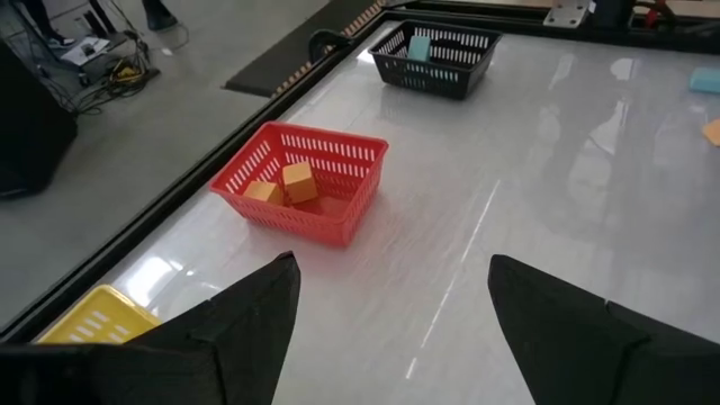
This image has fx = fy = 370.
If the camera had to face the yellow basket at pixel (106, 320) squarely, which way would it rotate, right or left?
Left
Seen from the camera, would moving leftward make the gripper's sideways miss of the orange block at pixel (300, 189) worse?
No
If the orange block at pixel (300, 189) switched sides relative to the gripper, would it end up on the camera's left?
No
Would the yellow basket at pixel (106, 320) be cut away before the middle if you cropped the photo bit by bit from its right side?
No
